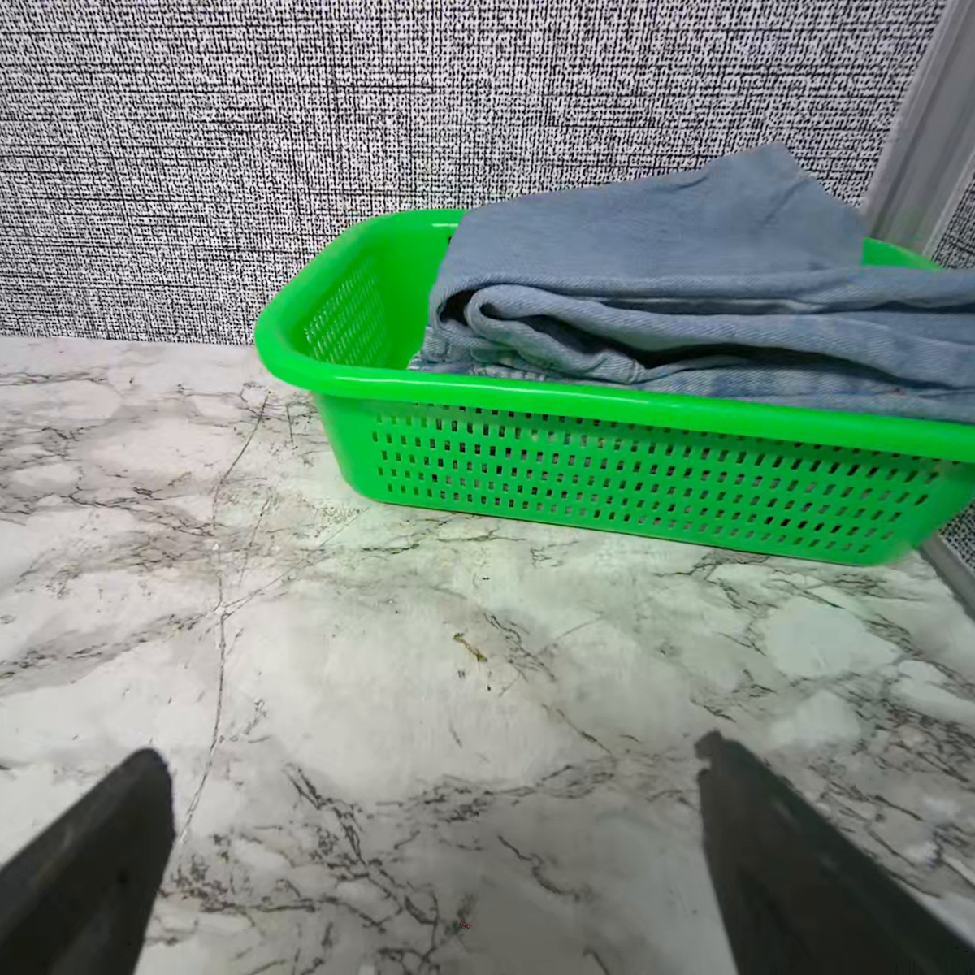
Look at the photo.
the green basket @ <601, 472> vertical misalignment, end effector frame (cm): down 2.7
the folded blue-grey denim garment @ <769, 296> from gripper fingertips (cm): 20.0
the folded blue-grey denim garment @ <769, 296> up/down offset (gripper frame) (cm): up 5.2
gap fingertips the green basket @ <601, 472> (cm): 18.8
